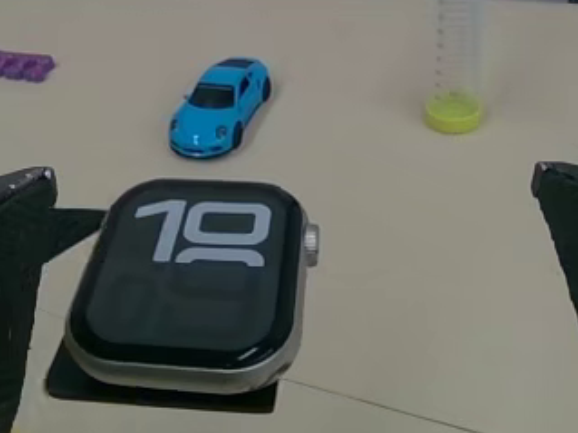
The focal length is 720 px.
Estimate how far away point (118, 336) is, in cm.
9.8
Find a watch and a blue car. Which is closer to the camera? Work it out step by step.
Watch: at (189, 303), depth ≈ 10.1 cm
Blue car: at (209, 125), depth ≈ 44.6 cm
Comparison: 10.1 < 44.6
Answer: watch
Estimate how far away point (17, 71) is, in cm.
57.3
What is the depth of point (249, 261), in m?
0.105
